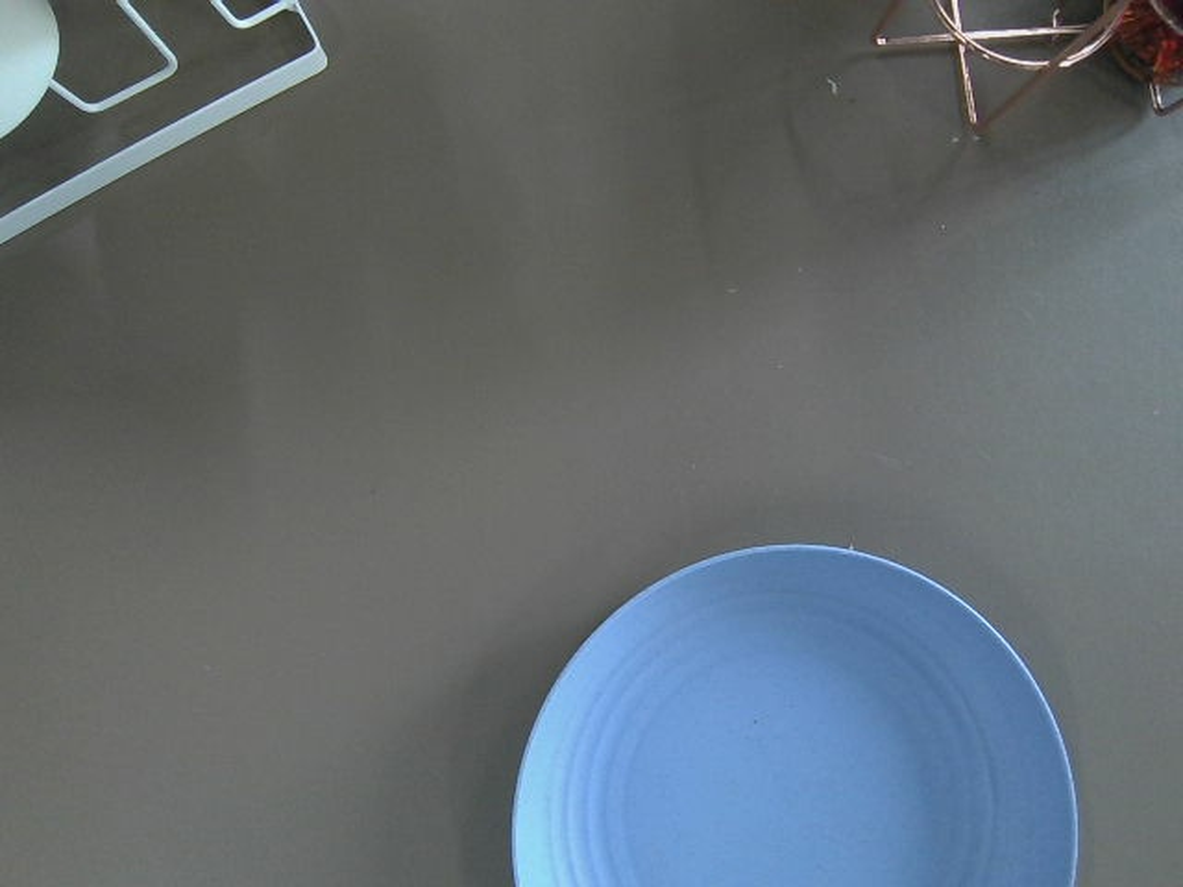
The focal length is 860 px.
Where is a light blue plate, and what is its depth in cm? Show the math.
Location: (797, 730)
Edges: (538, 716), (1054, 716)
Span in pixels = 1054 - 538 = 516 px
Actual span ≈ 20.8 cm
Depth = focal length * actual span / span in pixels = 860 * 20.8 / 516 = 34.7 cm
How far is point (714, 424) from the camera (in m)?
0.375
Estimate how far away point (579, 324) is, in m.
0.375
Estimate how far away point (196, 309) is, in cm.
36.7
